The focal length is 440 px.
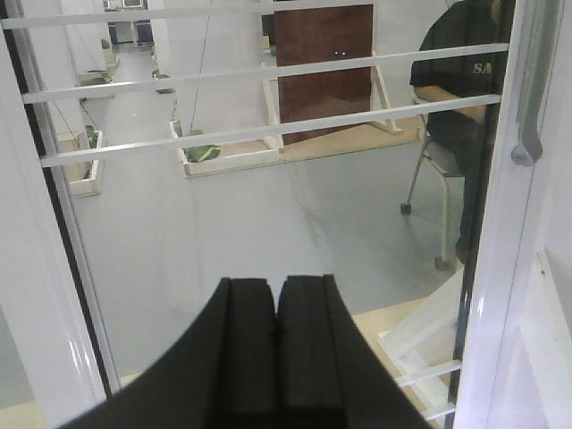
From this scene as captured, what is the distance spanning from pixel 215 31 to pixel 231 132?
113mm

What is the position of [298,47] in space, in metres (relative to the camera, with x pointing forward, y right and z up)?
(0.512, 0.025, 0.173)

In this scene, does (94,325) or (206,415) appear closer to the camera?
(206,415)

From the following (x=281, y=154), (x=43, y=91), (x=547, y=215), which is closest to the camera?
(x=43, y=91)

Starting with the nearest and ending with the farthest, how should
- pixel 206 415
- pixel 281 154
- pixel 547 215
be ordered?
1. pixel 206 415
2. pixel 281 154
3. pixel 547 215

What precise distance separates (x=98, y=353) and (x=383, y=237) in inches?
16.77

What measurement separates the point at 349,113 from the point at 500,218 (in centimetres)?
31.8

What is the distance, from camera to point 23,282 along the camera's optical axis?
1.686 feet

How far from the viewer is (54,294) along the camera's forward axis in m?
0.529

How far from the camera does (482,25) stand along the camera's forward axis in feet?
1.882

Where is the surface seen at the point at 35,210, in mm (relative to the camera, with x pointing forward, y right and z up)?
(491, -267, -16)

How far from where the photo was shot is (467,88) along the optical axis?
603mm

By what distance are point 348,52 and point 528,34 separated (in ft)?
0.755

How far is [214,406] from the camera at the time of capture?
0.224ft

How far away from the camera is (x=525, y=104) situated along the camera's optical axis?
22.55 inches

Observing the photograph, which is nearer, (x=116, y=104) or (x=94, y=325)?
(x=116, y=104)

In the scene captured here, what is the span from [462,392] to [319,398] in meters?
0.889

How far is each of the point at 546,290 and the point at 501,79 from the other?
1.235 ft

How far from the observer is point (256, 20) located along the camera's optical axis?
48.8cm

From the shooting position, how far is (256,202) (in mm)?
571

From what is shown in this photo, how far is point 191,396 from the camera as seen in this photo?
6.9 centimetres

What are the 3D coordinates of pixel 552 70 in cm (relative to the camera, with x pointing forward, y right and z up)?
(62.3, 38.9, 17.8)

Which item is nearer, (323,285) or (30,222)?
(323,285)
